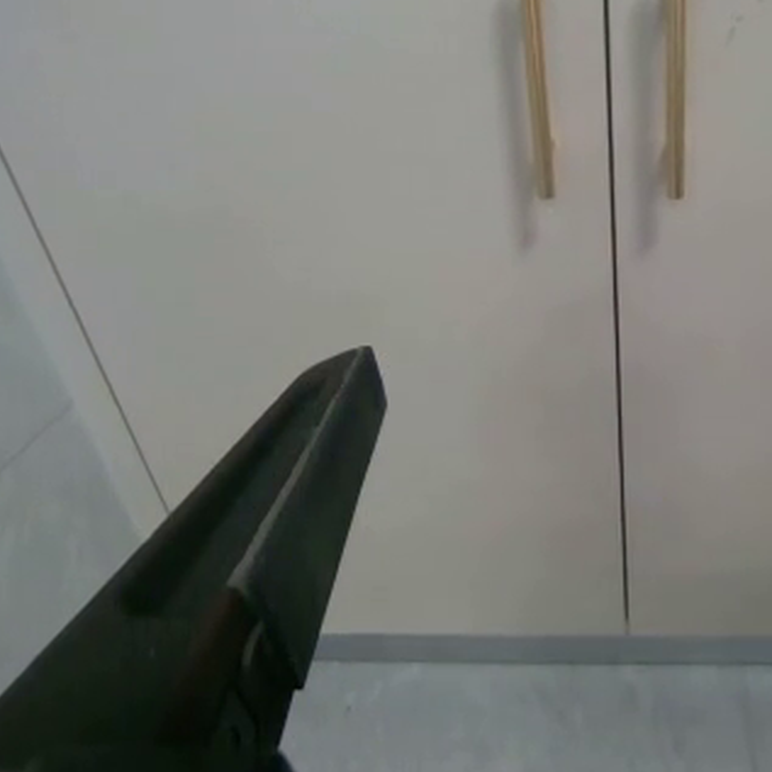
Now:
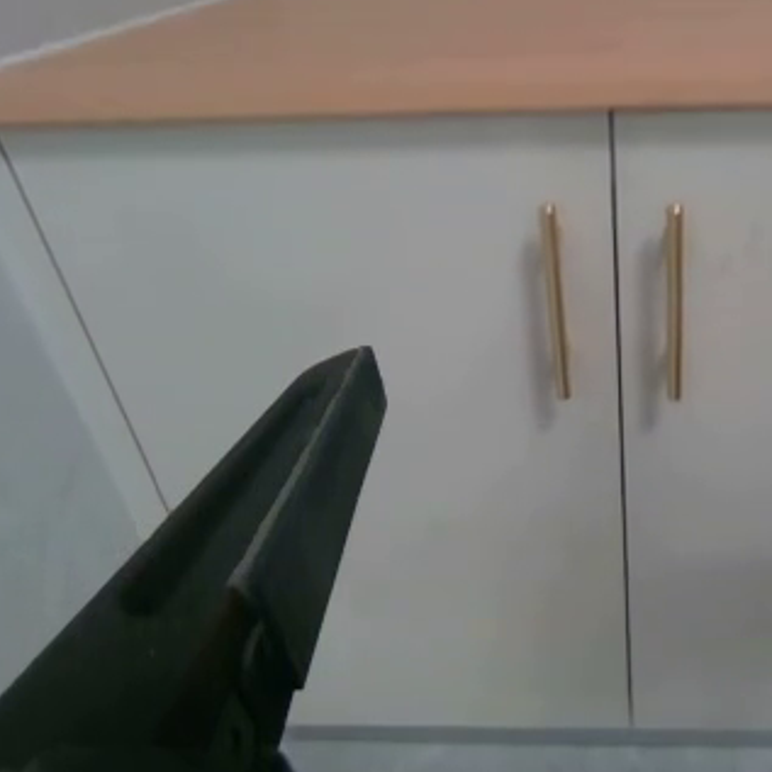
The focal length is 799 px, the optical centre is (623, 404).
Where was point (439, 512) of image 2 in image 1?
[408, 363]
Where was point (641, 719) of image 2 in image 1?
[638, 626]
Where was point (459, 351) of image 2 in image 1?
[426, 150]
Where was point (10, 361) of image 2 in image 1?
out of view
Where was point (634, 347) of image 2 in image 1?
[629, 142]
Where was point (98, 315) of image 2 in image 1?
[9, 105]
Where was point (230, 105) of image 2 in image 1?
out of view
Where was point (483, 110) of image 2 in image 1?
out of view
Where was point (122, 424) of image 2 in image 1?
[45, 252]
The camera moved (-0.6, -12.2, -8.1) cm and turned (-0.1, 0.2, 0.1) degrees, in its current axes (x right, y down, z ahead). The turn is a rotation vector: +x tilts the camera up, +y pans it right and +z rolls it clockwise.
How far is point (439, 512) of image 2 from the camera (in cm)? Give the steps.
In image 1: (408, 363)
Lens distortion: small
Corrected for the turn = (408, 363) rotated by (0.1, -0.2, -0.1) degrees = (405, 362)
Shift in y = 362 - 512 = -150 px
Pixels from centre = 362 - 404 = -42 px
Depth = (focal length × move down - pixels from centre × move ahead) / shift = (799 × (-12.2) - (-42) × (-8.1)) / (-150) = (-9747.8 - 340.2) / (-150) = -10088 / (-150) = 67.3 cm
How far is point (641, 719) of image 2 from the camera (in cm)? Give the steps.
In image 1: (638, 626)
Lens distortion: small
Corrected for the turn = (638, 626) rotated by (0.1, -0.2, -0.1) degrees = (636, 624)
Shift in y = 624 - 719 = -95 px
Pixels from centre = 624 - 404 = 220 px
Depth = (focal length × move down - pixels from centre × move ahead) / shift = (799 × (-12.2) - 220 × (-8.1)) / (-95) = (-9747.8 - (-1782)) / (-95) = -7965.8 / (-95) = 83.9 cm
